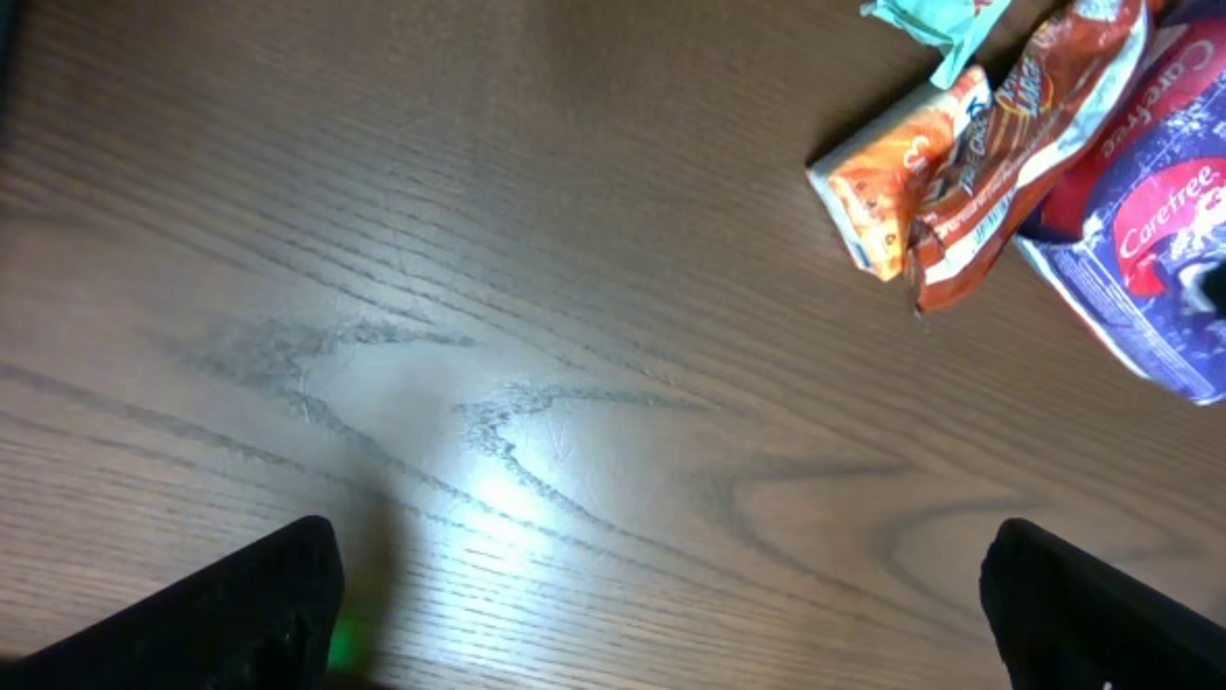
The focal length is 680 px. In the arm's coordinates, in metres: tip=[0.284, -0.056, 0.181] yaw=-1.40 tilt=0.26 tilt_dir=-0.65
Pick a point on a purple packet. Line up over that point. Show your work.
Purple packet: at (1191, 188)
Going straight down, the gripper lands at: (569, 269)
Offset right in the image ≈ 0.224 m
Offset up in the image ≈ 0.039 m
Image right, in the arm's axes = (cos(yaw), sin(yaw)) = (cos(-1.40), sin(-1.40)) = (0.170, -0.985)
Image up, in the arm's axes = (-sin(yaw), cos(yaw)) = (0.985, 0.170)
Move = offset right · image right + offset up · image up = 0.224 · (0.170, -0.985) + 0.039 · (0.985, 0.170) = (0.076, -0.214) m
New position = tip + move = (0.284, -0.056) + (0.076, -0.214) = (0.360, -0.270) m
Distance to move = √(0.076² + (-0.214)²) = 0.227 m
Lined up already (within 0.02 m)? 0.227 ≥ 0.02, so no
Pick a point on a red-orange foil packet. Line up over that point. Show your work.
Red-orange foil packet: at (1025, 140)
Going straight down, the gripper lands at: (569, 269)
Offset right in the image ≈ 0.164 m
Offset up in the image ≈ 0.054 m
Image right, in the arm's axes = (cos(yaw), sin(yaw)) = (cos(-1.40), sin(-1.40)) = (0.170, -0.985)
Image up, in the arm's axes = (-sin(yaw), cos(yaw)) = (0.985, 0.170)
Move = offset right · image right + offset up · image up = 0.164 · (0.170, -0.985) + 0.054 · (0.985, 0.170) = (0.081, -0.152) m
New position = tip + move = (0.284, -0.056) + (0.081, -0.152) = (0.365, -0.208) m
Distance to move = √(0.081² + (-0.152)²) = 0.172 m
Lined up already (within 0.02 m)? 0.172 ≥ 0.02, so no
